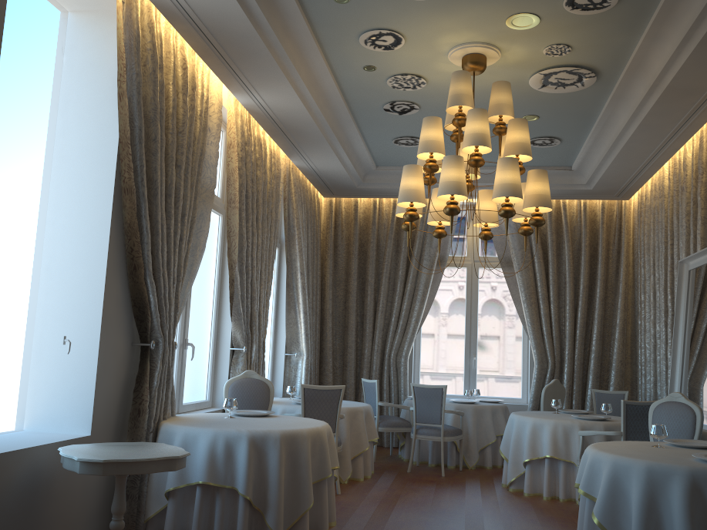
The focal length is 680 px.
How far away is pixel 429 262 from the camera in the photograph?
1110 cm

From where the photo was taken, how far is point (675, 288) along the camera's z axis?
8510mm

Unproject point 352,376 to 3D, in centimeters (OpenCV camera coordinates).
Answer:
(-1, 180, 1103)

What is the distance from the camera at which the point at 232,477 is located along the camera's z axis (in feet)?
16.8

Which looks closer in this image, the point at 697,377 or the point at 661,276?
the point at 697,377

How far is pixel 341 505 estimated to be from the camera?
652cm

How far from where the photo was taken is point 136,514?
16.8 feet

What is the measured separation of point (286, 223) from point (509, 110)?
4324mm

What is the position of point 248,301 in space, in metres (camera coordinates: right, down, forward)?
(-1.21, 0.42, 7.91)

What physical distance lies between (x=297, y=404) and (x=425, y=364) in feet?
33.6

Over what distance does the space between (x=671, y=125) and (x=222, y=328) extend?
5.49m

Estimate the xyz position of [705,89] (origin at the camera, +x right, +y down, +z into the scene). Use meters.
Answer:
(3.33, -1.66, 6.40)

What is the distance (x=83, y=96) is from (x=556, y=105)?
497 centimetres

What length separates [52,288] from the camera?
521cm

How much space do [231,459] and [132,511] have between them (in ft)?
2.72

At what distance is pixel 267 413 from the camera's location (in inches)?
244

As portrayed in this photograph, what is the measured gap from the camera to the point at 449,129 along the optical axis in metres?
6.74

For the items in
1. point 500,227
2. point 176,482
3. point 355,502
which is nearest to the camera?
point 176,482

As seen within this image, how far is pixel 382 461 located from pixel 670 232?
16.0ft

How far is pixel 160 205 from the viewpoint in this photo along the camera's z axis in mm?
5637

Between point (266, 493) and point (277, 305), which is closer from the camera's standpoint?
point (266, 493)

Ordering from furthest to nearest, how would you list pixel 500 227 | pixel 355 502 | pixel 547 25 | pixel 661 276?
1. pixel 500 227
2. pixel 661 276
3. pixel 355 502
4. pixel 547 25

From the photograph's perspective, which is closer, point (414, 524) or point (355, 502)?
point (414, 524)
